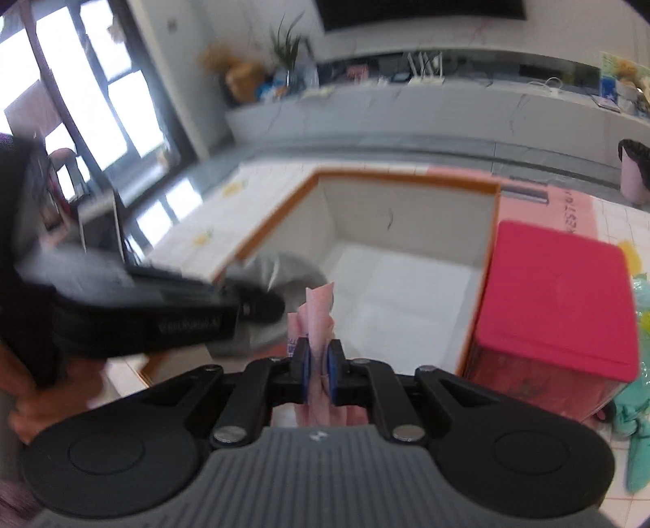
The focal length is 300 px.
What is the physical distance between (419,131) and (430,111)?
0.149 metres

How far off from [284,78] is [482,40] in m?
1.323

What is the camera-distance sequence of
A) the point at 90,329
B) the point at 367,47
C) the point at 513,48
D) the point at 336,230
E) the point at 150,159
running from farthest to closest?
the point at 150,159 → the point at 367,47 → the point at 513,48 → the point at 336,230 → the point at 90,329

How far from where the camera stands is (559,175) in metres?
0.982

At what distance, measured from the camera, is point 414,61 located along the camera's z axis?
136.1cm

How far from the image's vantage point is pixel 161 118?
6.850 feet

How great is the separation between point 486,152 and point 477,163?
13.4 cm

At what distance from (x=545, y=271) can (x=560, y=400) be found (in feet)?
0.302

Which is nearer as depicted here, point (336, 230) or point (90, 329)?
point (90, 329)

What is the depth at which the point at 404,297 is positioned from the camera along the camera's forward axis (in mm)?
321

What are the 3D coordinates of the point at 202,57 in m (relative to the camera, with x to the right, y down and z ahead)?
(-0.914, -1.688, 1.796)

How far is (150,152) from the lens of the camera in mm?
2172

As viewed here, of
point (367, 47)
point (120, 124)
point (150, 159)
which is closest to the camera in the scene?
point (367, 47)

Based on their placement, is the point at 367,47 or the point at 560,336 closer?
the point at 560,336

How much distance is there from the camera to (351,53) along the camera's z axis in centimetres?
154.8

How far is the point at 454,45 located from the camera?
119.9cm

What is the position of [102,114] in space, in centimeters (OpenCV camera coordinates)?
(-172.1, -126.0, 169.8)

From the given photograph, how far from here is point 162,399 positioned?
69 mm

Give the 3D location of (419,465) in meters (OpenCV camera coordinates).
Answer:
(0.019, 0.036, 0.047)

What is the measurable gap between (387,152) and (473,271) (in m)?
1.329

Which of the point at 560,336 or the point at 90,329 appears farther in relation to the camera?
the point at 560,336

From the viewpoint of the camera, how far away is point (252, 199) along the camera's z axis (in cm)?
59.4

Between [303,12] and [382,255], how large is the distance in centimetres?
197.2
